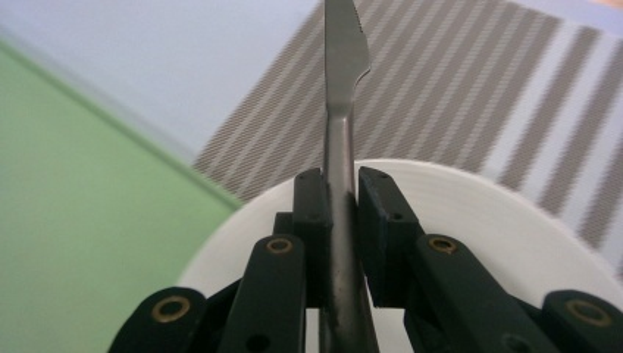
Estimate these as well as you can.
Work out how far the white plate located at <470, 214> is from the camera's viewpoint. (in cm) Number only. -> 14.7
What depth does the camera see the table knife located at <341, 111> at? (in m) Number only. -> 0.149
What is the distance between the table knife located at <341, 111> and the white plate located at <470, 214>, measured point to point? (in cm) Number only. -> 7.7
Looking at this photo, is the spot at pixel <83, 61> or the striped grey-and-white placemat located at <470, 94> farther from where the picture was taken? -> spot at pixel <83, 61>
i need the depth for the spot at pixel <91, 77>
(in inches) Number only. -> 9.4
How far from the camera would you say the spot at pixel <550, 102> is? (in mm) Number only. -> 190
